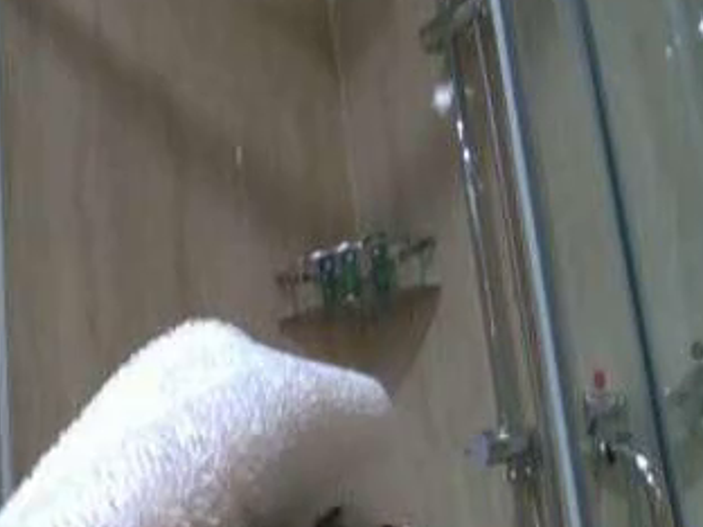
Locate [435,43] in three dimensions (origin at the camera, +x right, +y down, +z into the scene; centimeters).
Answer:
(13.4, -27.5, 125.1)

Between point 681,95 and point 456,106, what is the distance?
0.63 metres

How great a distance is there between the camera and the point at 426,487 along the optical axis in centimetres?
124.6

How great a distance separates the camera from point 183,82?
52.07 inches

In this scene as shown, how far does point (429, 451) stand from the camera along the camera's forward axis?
125.4 centimetres

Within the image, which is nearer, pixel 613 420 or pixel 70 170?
pixel 613 420

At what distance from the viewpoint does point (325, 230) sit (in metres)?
1.42

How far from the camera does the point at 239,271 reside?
130.4 cm

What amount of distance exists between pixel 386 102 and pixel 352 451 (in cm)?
125.4

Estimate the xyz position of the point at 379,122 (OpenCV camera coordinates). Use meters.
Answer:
(0.046, -0.200, 1.402)

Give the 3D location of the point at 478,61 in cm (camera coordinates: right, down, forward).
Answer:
(18.9, -23.4, 117.0)

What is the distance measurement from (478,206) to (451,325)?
157mm

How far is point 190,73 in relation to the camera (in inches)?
52.57

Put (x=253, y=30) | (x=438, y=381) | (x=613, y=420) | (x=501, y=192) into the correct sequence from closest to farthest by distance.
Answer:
(x=613, y=420) → (x=501, y=192) → (x=438, y=381) → (x=253, y=30)

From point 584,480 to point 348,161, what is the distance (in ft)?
3.27

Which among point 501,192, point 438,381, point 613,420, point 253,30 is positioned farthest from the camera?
point 253,30

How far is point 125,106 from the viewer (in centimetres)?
125.1

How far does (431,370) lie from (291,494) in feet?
3.70

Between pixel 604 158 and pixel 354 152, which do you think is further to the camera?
pixel 354 152

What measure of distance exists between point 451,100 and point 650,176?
0.67 m

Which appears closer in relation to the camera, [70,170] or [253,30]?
[70,170]

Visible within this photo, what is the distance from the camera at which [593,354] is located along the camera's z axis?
0.54m

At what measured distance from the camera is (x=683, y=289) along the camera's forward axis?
58.3 centimetres
